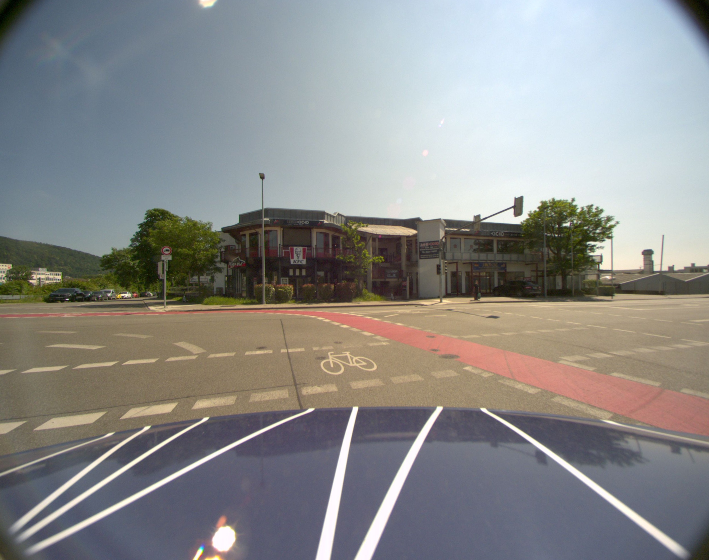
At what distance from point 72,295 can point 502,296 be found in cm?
4671

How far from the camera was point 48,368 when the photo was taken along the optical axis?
4.87 meters

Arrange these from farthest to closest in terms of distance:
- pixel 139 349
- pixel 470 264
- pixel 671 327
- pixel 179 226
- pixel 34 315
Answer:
pixel 470 264 → pixel 179 226 → pixel 34 315 → pixel 671 327 → pixel 139 349

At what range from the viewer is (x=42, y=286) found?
3624 centimetres

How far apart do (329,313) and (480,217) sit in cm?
1149

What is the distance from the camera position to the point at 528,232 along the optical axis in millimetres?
28713

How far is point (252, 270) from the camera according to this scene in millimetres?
24922

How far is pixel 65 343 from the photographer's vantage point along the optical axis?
22.3 feet

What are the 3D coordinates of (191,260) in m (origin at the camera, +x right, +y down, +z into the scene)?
(-16.10, -2.11, 24.31)

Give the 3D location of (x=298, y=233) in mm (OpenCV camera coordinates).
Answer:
(-5623, -4788, 24326)

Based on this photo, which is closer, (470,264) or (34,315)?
(34,315)

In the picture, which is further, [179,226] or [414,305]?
[179,226]

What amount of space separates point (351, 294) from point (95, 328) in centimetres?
1402

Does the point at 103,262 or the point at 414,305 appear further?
the point at 103,262

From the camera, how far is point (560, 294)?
28.3 m

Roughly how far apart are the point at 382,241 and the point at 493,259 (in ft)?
44.0

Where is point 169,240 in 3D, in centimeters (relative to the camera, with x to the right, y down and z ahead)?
(-1700, -384, 2267)

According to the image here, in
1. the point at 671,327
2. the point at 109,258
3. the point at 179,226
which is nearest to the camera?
the point at 671,327

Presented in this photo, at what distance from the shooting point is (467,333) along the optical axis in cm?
771

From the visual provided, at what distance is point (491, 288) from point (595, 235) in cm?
1072

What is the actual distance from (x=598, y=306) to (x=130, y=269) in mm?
87460

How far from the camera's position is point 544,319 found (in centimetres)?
1015

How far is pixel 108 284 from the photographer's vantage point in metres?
45.6
